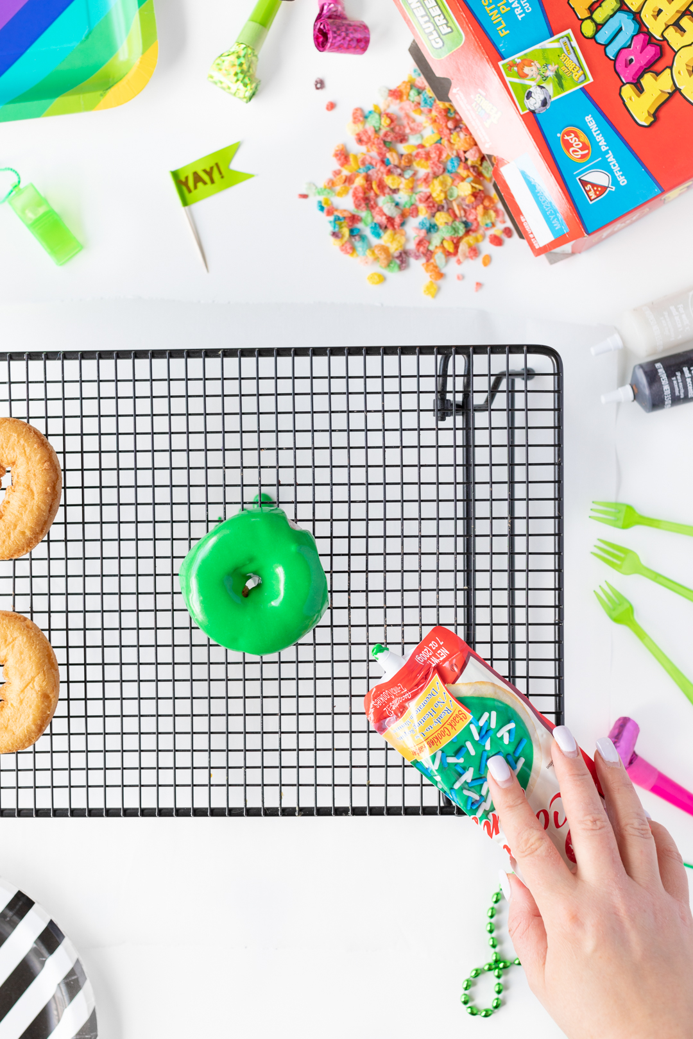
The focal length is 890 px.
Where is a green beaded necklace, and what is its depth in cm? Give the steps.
Pixel: (488, 968)
Opposite edges: (480, 1016), (500, 888)
Span in pixels = √((500 - 480)² + (1016 - 888)²) = 130 px
True span ≈ 7.3 cm
Depth = focal length · true span / span in pixels = 890 · 7.3 / 130 = 50.0 cm
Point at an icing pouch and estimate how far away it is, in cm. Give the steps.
Pixel: (470, 732)
Opposite edges: (403, 666), (573, 855)
Span in pixels = √((573 - 403)² + (855 - 666)²) = 254 px
True span ≈ 11.1 cm
Depth = focal length · true span / span in pixels = 890 · 11.1 / 254 = 38.9 cm
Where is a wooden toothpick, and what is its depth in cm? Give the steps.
Pixel: (196, 236)
Opposite edges: (186, 206), (208, 273)
Span in pixels = √((208 - 186)² + (273 - 206)²) = 71 px
True span ≈ 3.9 cm
Depth = focal length · true span / span in pixels = 890 · 3.9 / 71 = 48.9 cm
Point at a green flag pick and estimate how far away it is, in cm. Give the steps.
Pixel: (207, 182)
Opposite edges: (190, 229), (236, 142)
Span in pixels = √((236 - 190)² + (229 - 142)²) = 98 px
True span ≈ 5.5 cm
Depth = focal length · true span / span in pixels = 890 · 5.5 / 98 = 49.9 cm
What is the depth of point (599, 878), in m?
0.364
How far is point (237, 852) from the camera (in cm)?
50.6
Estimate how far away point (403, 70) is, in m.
0.493
